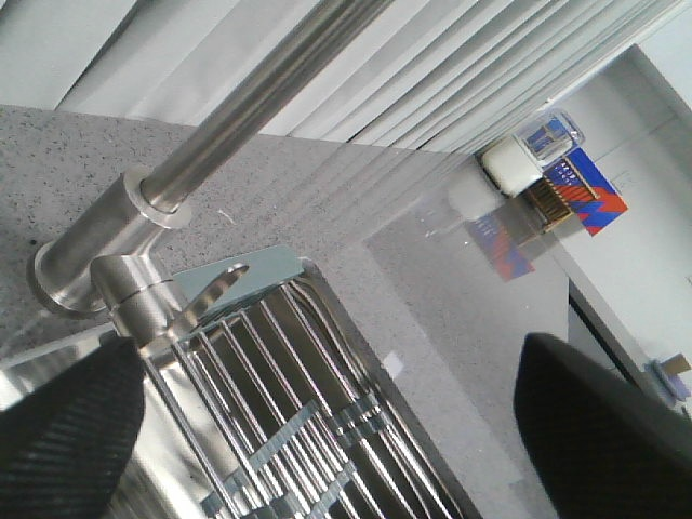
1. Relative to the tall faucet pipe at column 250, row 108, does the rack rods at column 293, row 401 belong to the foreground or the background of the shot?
the background
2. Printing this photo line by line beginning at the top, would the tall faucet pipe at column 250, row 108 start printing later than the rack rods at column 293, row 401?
no
